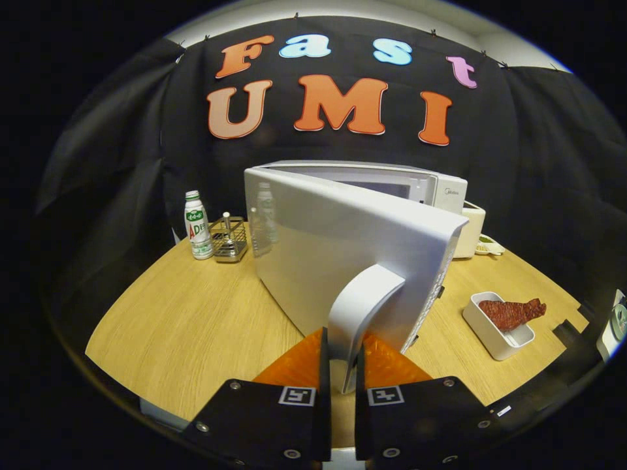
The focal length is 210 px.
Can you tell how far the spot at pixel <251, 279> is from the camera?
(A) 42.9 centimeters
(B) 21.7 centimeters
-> (A) 42.9 centimeters
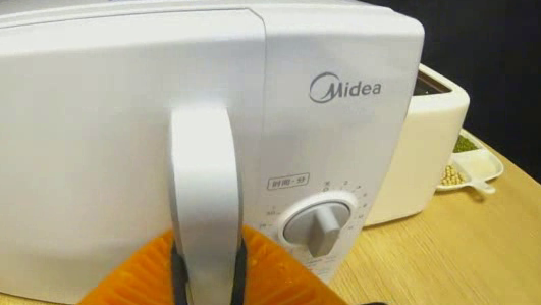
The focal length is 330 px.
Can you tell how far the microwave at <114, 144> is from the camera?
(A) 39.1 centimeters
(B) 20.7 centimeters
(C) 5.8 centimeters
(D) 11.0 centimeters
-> (D) 11.0 centimeters
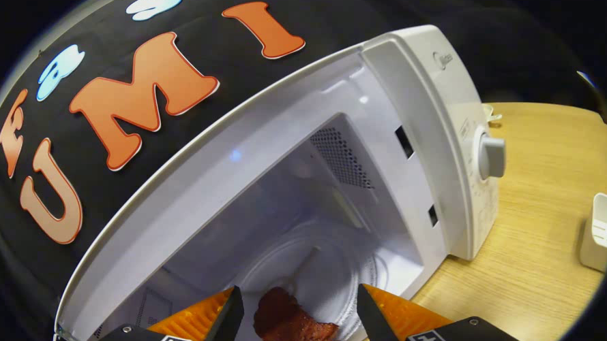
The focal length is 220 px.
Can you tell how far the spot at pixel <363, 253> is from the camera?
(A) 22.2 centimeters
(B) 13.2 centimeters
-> (A) 22.2 centimeters
